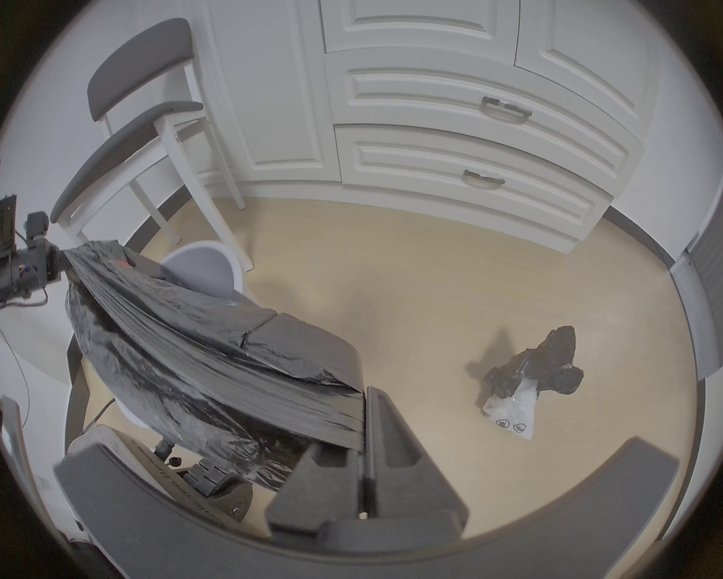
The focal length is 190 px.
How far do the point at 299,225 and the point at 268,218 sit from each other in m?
0.15

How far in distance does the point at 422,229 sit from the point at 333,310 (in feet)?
1.15

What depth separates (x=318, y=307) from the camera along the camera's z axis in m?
0.43

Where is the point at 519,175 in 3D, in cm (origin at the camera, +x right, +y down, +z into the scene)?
(39.4, -28.7, 35.9)

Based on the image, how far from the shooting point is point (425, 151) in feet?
1.35

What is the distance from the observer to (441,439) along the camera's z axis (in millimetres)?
270

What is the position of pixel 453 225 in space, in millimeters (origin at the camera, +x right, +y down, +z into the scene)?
(283, -198, 548)

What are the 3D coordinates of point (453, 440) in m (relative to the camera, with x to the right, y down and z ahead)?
(0.160, 0.258, 0.266)

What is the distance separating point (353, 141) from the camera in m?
0.44

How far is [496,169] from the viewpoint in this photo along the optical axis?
1.229ft

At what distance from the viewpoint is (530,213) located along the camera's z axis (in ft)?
1.39

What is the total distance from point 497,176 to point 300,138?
550 mm

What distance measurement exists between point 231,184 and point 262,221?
0.686 feet

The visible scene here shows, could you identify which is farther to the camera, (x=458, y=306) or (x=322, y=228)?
(x=322, y=228)

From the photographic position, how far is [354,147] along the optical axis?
1.488 ft

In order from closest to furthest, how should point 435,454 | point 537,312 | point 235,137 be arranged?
point 435,454, point 537,312, point 235,137

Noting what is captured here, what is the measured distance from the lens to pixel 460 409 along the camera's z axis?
29.4 cm

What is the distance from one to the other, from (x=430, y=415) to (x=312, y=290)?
35.5 cm

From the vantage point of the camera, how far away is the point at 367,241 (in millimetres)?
529

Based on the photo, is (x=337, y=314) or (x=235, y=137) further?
(x=235, y=137)

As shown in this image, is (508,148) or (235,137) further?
(235,137)

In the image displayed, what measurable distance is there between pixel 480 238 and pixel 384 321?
15.52 inches

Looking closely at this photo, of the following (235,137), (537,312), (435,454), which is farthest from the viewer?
(235,137)
